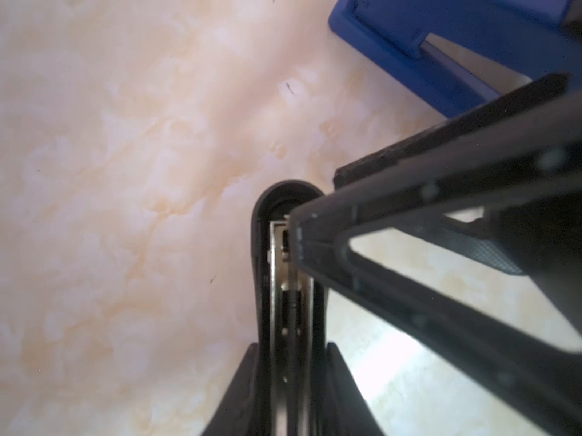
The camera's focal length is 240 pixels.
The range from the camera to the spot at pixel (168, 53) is 12 cm.
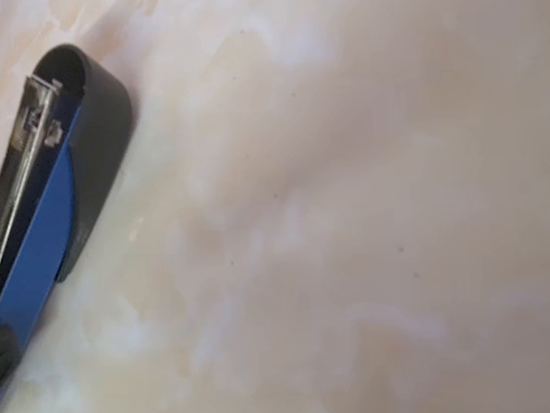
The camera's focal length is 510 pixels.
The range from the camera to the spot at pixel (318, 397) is 12 cm.
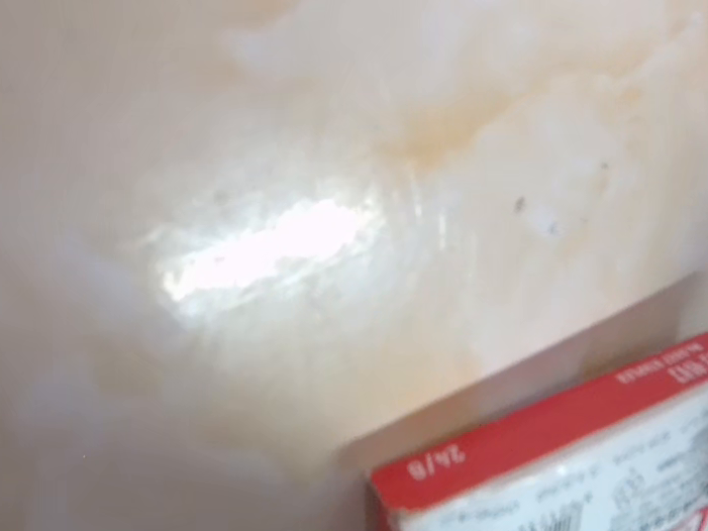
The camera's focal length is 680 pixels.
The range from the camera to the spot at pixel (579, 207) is 10 cm.
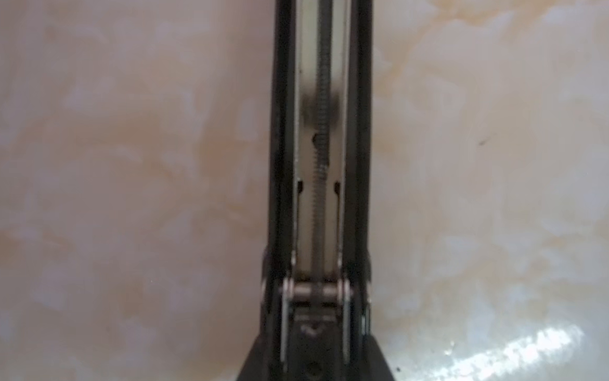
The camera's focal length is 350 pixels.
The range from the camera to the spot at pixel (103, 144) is 10 cm.
